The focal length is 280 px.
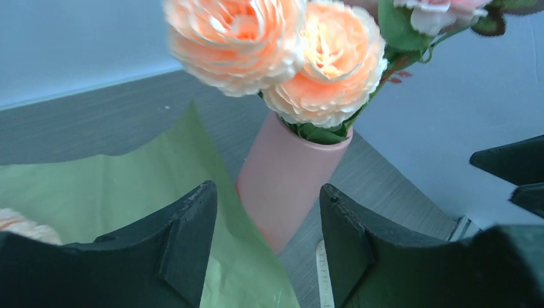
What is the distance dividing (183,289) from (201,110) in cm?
57.3

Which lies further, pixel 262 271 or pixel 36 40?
pixel 36 40

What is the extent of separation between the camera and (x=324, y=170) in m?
0.288

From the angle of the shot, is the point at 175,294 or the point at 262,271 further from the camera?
the point at 262,271

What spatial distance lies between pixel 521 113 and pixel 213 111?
0.607 metres

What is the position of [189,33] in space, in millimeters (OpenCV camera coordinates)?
(-38, -56, 127)

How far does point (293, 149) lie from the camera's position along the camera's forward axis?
0.874 feet

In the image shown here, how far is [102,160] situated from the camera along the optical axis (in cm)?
47.7

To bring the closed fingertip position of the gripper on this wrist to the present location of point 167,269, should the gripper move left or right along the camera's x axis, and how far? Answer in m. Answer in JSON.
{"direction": "left", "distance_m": 0.027}

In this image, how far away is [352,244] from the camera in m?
0.088

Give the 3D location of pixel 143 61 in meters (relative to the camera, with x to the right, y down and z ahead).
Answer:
(-0.296, -0.217, 0.635)

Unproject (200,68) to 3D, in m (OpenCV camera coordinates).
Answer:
(-0.036, -0.044, 0.140)

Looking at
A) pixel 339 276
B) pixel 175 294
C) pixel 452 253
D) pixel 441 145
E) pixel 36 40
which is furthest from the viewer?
pixel 441 145

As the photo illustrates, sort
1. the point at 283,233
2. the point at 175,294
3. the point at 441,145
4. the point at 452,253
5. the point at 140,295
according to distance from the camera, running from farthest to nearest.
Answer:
1. the point at 441,145
2. the point at 283,233
3. the point at 175,294
4. the point at 140,295
5. the point at 452,253

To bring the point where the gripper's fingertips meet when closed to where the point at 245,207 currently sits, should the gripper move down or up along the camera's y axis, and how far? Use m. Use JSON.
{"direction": "down", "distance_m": 0.049}

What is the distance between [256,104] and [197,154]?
1.050ft

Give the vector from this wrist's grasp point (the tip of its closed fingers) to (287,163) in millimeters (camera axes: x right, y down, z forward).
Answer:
(18, -10, 130)

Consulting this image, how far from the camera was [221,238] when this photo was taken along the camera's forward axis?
420 mm

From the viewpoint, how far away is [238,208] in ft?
1.210

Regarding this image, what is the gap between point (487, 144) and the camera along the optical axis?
0.557 metres

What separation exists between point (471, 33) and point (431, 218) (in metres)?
0.391

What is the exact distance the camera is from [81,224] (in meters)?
0.407

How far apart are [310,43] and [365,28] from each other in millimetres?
39

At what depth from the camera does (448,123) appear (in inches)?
23.38

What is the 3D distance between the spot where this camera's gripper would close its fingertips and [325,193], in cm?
3.2

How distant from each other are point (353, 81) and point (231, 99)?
1.829ft

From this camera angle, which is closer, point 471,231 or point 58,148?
point 58,148
